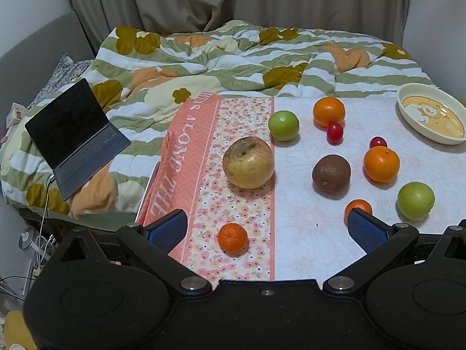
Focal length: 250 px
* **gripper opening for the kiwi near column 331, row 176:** 54 millimeters.
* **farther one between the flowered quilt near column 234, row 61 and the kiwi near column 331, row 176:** The flowered quilt.
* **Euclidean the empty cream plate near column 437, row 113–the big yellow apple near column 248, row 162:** 452 millimeters.
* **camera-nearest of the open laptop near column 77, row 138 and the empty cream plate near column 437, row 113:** The empty cream plate.
